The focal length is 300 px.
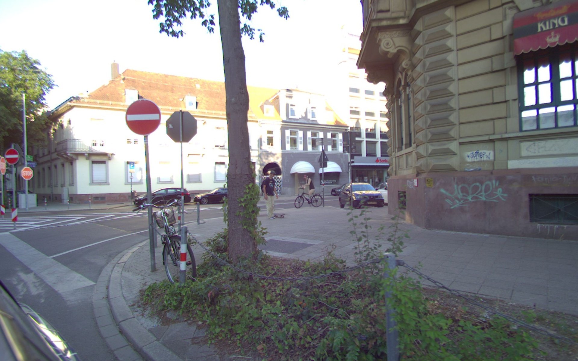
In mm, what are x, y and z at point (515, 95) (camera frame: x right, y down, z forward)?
(4553, -1615, 5909)

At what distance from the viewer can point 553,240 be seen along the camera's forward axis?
527cm

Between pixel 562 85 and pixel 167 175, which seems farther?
pixel 167 175

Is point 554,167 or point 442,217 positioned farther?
point 442,217

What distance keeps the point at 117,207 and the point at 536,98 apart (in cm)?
2627

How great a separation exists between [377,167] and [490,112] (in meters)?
35.8

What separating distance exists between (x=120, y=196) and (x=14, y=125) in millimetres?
9054

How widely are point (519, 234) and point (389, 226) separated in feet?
8.39

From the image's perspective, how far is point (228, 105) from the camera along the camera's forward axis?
4028 millimetres

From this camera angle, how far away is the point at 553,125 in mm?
5703

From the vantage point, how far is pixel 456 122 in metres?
6.58

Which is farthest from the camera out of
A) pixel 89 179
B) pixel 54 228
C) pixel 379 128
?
pixel 379 128

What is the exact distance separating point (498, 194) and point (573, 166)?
120 centimetres

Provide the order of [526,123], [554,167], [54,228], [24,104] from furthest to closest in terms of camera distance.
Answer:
1. [24,104]
2. [54,228]
3. [526,123]
4. [554,167]

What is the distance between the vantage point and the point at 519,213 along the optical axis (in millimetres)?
5823

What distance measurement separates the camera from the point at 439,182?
6731 mm

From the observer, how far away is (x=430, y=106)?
691cm

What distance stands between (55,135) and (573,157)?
38.5m

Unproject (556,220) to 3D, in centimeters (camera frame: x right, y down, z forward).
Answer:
(507, 75, 560)

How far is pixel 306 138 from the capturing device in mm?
36119

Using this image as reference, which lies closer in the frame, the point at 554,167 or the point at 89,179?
the point at 554,167

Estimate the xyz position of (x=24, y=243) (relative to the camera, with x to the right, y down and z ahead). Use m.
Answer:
(-7.23, 1.74, 8.35)

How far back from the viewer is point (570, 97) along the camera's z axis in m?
5.55
